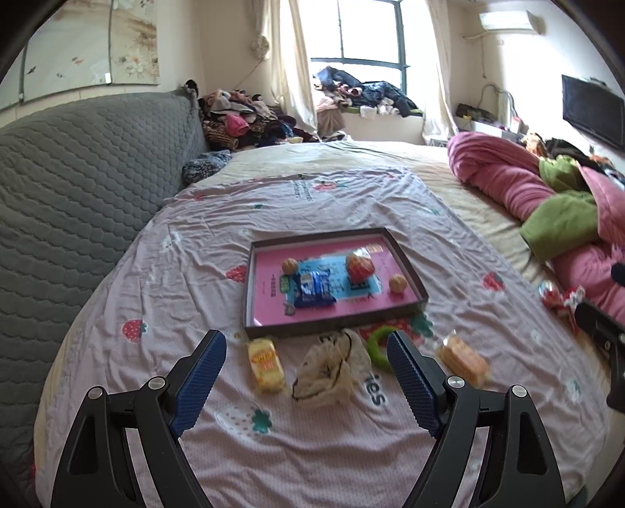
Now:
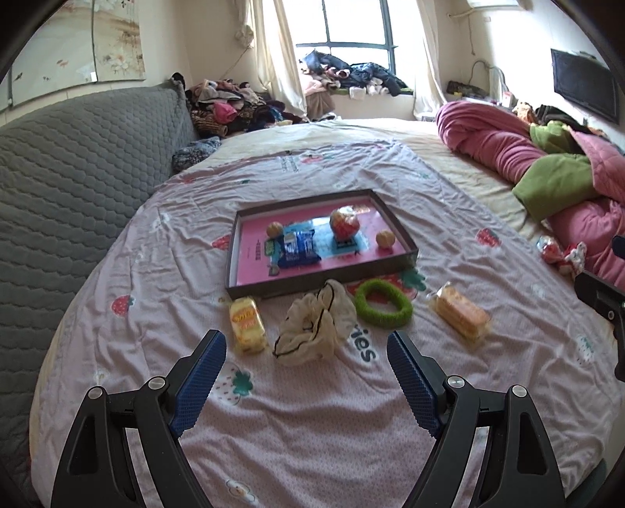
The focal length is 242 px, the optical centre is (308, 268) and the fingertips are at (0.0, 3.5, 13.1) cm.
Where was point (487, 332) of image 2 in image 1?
[486, 379]
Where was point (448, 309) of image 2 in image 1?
[453, 358]
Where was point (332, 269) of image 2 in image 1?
[347, 315]
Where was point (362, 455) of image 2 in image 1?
[370, 486]
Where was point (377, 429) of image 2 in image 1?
[384, 465]
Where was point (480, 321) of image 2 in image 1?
[480, 371]
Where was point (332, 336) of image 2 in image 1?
[348, 384]
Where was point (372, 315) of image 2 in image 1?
[383, 363]
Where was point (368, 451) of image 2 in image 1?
[375, 483]
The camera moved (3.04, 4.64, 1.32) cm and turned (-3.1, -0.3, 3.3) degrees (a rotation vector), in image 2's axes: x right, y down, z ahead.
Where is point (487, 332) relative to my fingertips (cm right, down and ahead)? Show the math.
Match in image 1: (486, 379)
Lens distortion: too large to triangulate
Depth by eye ≈ 24.3 cm
Right of the camera ≈ 23.3 cm
Down from the camera ≈ 8.4 cm
Offset = (right, down, depth) - fingertips = (23.3, 8.4, 24.3) - (0.0, 3.5, 13.1) = (23.3, 4.9, 11.2) cm
Would closing now pinch that exact spot? no
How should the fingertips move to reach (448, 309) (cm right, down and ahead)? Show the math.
Match in image 1: (453, 358)
Lens distortion: too large to triangulate
Depth by eye ≈ 26.9 cm
Right of the camera ≈ 17.9 cm
Down from the camera ≈ 5.3 cm
Offset = (right, down, depth) - fingertips = (17.9, 5.3, 26.9) - (0.0, 3.5, 13.1) = (17.9, 1.8, 13.8) cm
Would closing now pinch that exact spot? no
